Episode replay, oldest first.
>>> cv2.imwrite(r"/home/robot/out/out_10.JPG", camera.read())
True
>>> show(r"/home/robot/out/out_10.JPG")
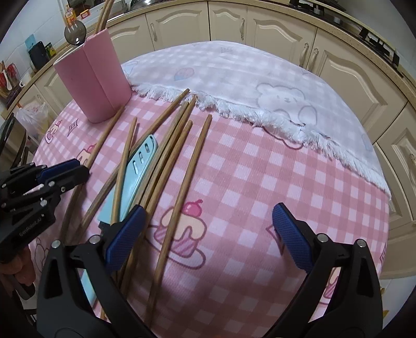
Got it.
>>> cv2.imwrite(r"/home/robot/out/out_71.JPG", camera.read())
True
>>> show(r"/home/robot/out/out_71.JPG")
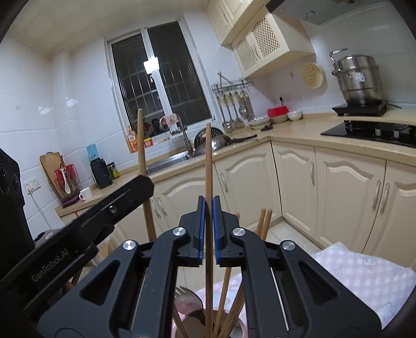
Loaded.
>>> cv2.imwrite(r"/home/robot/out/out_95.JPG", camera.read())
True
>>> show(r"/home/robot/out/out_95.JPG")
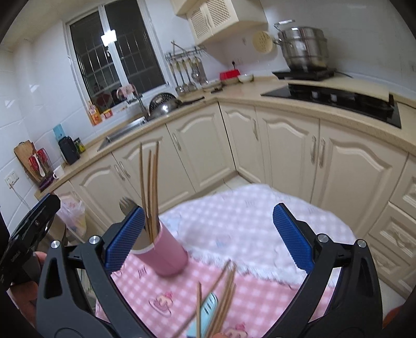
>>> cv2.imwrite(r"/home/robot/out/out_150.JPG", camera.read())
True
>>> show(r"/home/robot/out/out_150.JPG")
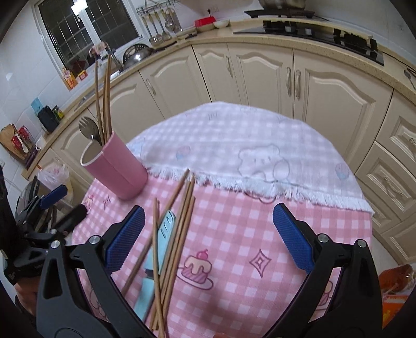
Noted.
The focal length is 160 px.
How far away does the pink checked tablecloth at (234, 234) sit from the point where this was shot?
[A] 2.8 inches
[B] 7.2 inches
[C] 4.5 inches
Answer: B
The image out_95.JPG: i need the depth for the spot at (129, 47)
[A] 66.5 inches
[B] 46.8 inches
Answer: B
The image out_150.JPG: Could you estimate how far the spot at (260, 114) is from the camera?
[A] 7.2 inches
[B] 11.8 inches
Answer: B
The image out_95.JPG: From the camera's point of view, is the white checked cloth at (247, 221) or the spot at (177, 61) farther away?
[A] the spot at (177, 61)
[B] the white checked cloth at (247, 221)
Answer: A
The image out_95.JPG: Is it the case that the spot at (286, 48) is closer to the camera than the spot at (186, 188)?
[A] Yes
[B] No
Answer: A
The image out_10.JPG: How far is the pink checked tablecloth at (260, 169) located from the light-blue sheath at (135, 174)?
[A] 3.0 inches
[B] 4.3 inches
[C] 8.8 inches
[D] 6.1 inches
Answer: B
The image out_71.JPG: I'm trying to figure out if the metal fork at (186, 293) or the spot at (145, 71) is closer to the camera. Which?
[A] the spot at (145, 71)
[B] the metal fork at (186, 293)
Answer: B
